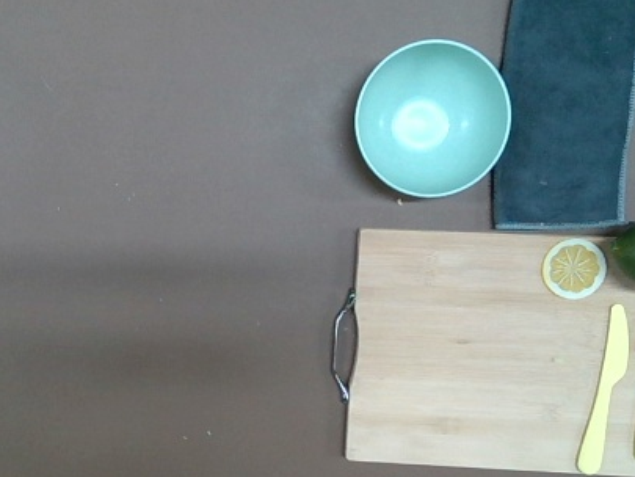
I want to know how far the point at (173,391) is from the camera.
61.0 centimeters
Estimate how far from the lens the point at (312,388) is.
61.6 centimeters
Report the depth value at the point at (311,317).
60.9 centimeters
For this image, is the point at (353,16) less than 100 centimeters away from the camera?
Yes
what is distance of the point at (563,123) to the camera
59.8 centimeters
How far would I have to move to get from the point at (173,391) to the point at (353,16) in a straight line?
40.8 centimeters
